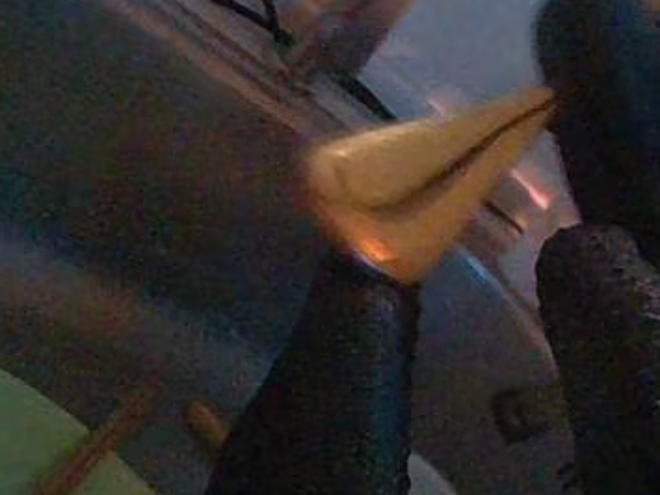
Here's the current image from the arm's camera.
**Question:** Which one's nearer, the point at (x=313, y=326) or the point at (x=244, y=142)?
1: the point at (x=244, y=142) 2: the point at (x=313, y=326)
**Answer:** 2

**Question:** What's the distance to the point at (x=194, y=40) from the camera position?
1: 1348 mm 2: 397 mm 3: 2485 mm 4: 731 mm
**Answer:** 2

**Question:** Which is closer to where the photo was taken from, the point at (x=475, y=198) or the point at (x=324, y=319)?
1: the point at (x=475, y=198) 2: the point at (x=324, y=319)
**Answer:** 2

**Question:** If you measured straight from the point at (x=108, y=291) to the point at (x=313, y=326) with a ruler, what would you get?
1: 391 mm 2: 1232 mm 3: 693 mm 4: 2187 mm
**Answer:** 1

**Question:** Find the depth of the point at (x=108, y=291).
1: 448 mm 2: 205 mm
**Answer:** 1

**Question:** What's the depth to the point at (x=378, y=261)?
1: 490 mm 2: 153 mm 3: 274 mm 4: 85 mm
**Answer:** 4

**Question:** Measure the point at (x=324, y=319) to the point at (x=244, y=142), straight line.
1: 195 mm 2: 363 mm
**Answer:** 2

